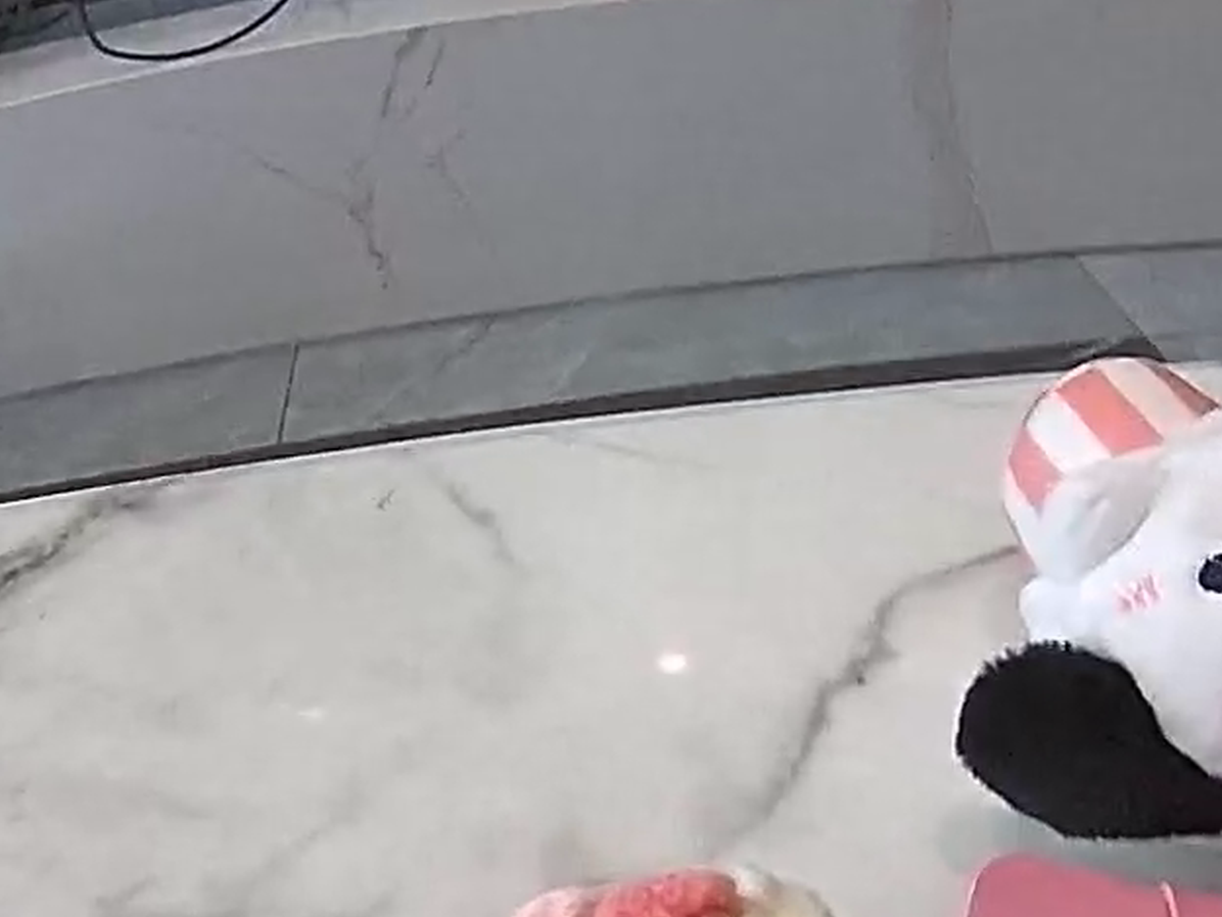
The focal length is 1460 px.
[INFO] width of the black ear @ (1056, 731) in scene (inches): 1.0
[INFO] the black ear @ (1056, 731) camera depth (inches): 9.4
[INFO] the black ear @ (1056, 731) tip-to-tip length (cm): 4.4
